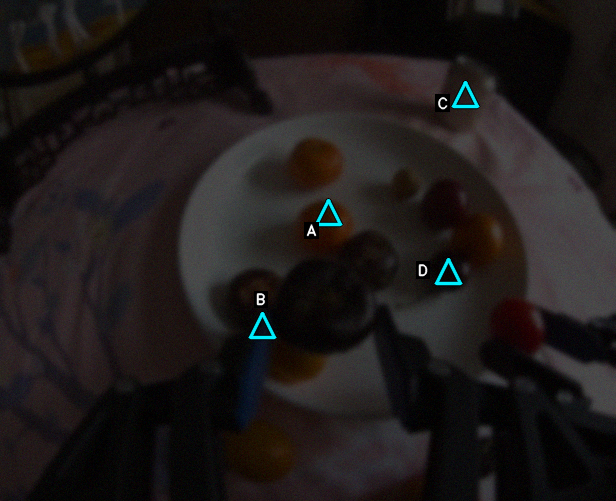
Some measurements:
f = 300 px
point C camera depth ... 27.7 cm
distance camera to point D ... 18.0 cm
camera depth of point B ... 10.6 cm
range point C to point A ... 24.7 cm
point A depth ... 19.2 cm
